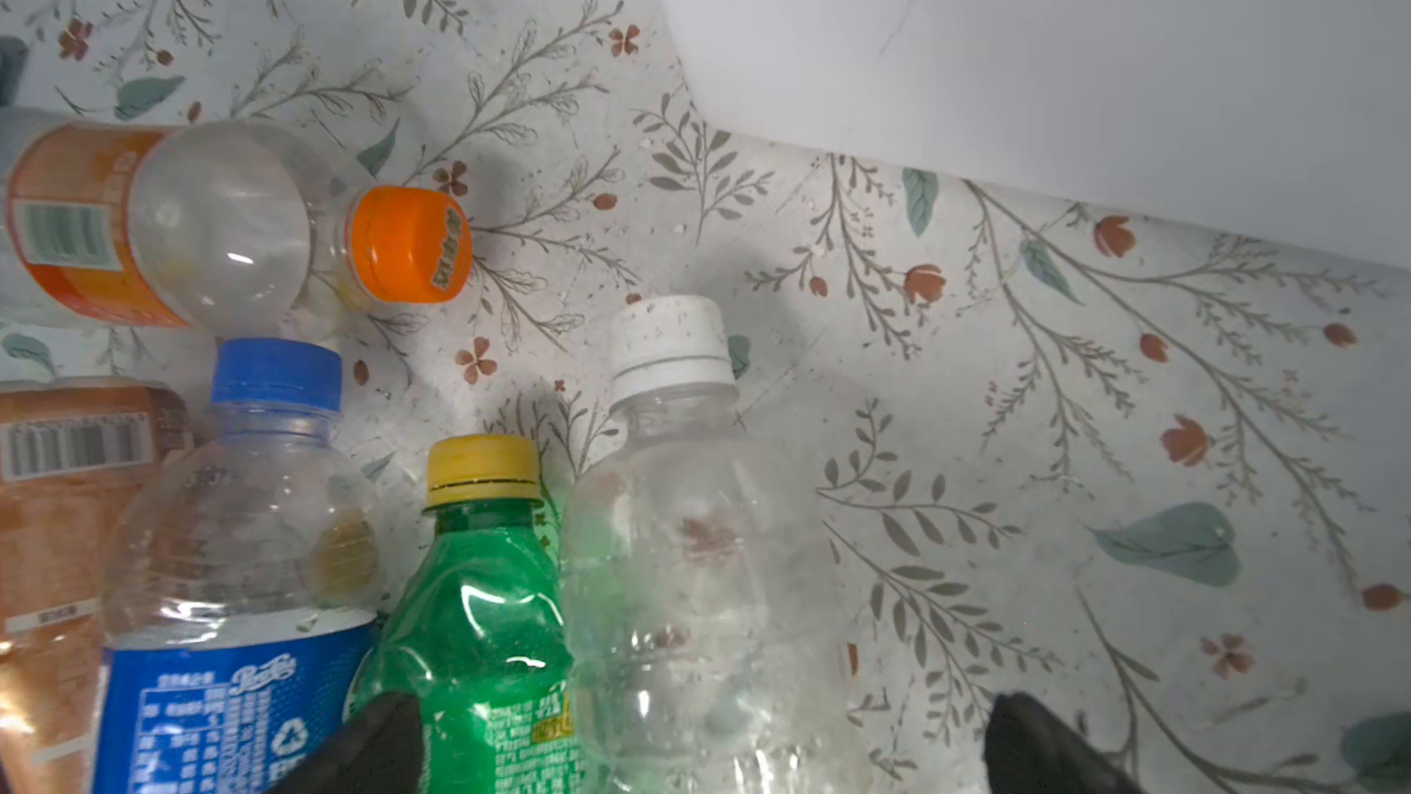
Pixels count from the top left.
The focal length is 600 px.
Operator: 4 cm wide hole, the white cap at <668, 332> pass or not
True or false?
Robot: True
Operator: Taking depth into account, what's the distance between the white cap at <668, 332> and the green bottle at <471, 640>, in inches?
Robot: The distance is about 3 in.
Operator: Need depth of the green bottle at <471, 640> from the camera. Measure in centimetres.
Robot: Its depth is about 15 cm.
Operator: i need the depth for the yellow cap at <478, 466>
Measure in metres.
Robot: Its depth is about 0.16 m.
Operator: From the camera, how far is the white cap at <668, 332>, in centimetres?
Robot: Around 14 cm.
